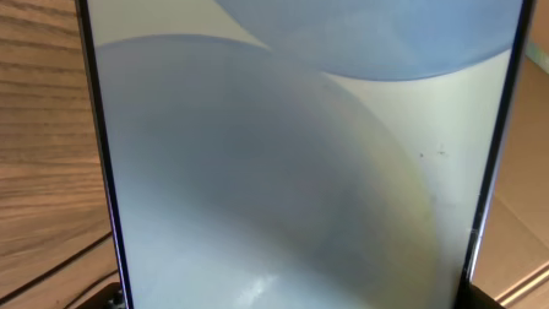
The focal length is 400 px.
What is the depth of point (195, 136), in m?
0.071
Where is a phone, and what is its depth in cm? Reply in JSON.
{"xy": [302, 69], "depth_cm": 6.6}
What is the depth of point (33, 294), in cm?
32.8
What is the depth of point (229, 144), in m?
0.072
